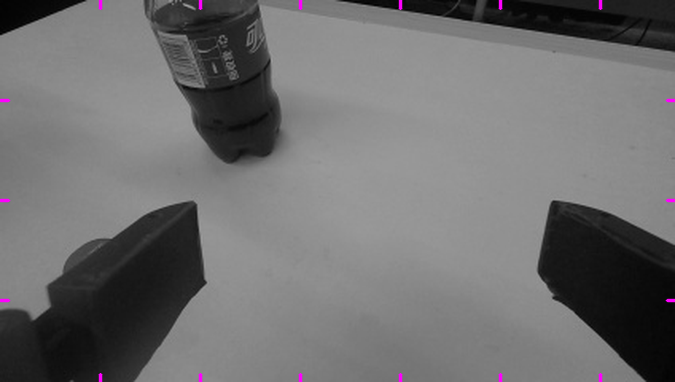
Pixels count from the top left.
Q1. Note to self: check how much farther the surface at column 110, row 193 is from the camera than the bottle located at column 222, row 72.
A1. Looks like 4.7 cm.

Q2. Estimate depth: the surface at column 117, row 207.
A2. It's 23.2 cm away.

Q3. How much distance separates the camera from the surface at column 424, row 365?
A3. Estimated at 15.7 cm.

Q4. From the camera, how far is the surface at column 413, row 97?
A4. It's roughly 29.4 cm from the lens.

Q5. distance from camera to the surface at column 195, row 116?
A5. Approximately 23.2 cm.

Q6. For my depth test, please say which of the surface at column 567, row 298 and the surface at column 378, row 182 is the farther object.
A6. Probably the surface at column 378, row 182.

